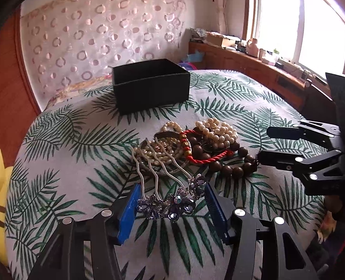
Q: need distance the palm-leaf printed cloth at <254, 113> to the surface at <280, 120>
Use inches. Leave out the unit.
A: 2.7
Q: need distance the silver-pronged hair comb at <174, 200> to the surface at <139, 231>
Use inches. Leave out the unit.
A: 1.8
Q: need distance the surface at <218, 238> to the surface at <122, 158>
Use inches. Leave out the unit.
A: 5.4
Q: need distance the surface at <129, 106> to the surface at <75, 72>
Use inches. Leave out the unit.
A: 78.4
Q: Camera distance of the silver-pronged hair comb at <174, 200>, in inches? Leave out the unit.
A: 4.0
Q: The palm-leaf printed cloth at <254, 113> or the surface at <218, 238>: which one is nearer the camera?
A: surface at <218, 238>
Q: How far into the scene is the surface at <129, 106>, counting from the camera, in inches? Leave out the unit.
A: 8.6
Q: How far away from the viewer does the surface at <175, 122> sit, in inches? Leave out the unit.
A: 8.4
